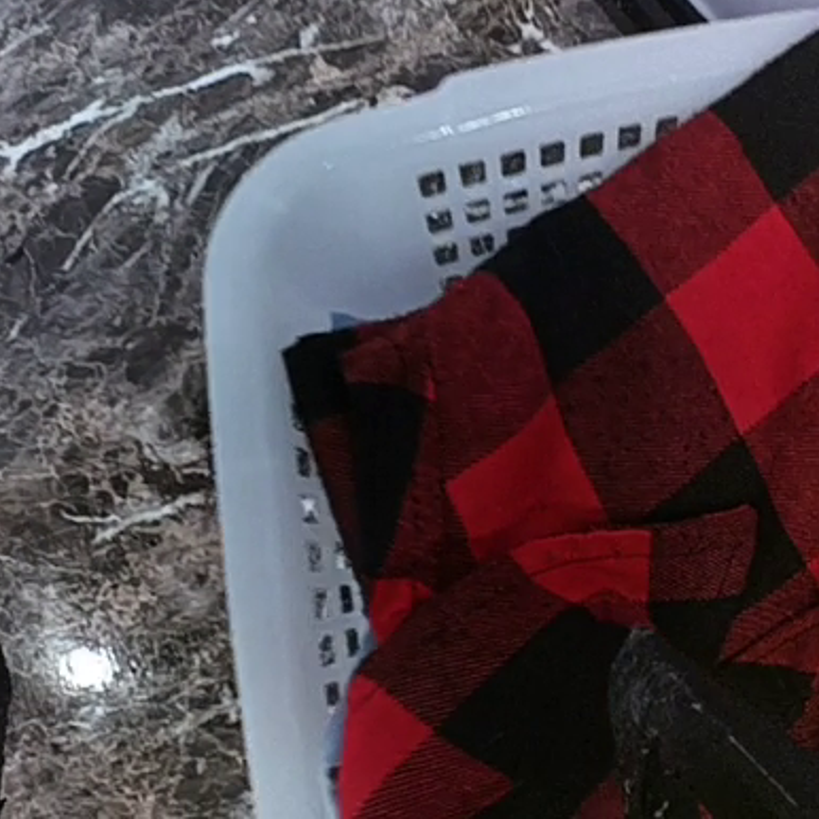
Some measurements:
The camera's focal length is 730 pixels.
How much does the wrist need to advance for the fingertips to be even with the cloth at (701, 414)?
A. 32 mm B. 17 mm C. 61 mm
C.
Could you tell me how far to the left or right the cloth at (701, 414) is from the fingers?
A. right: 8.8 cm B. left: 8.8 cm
A.
